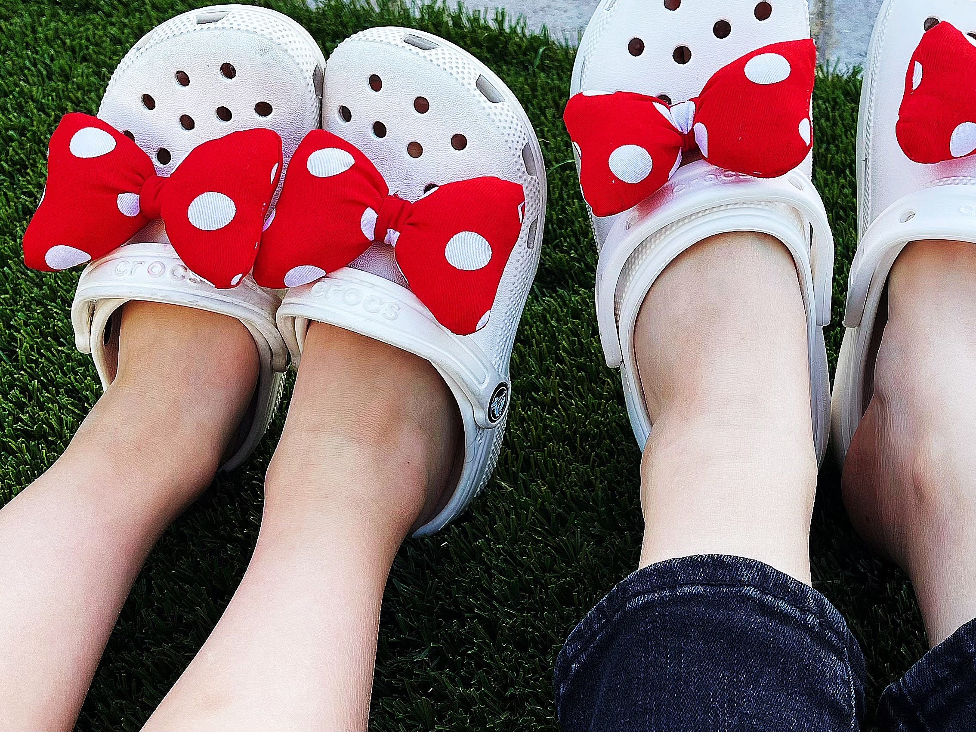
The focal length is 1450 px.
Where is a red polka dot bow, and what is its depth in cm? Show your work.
Position in the image: (418, 232)
Opposite edges: (278, 206), (508, 255)
Apparent size = √((508 - 278)² + (255 - 206)²) = 235 px
Real size ≈ 9.2 cm
Depth = focal length · real size / apparent size = 1450 · 9.2 / 235 = 56.8 cm
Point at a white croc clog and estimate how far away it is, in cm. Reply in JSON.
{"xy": [673, 65], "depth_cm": 62.4}
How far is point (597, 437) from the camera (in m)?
0.62
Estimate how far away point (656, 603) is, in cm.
45.6
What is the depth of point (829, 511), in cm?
60.2
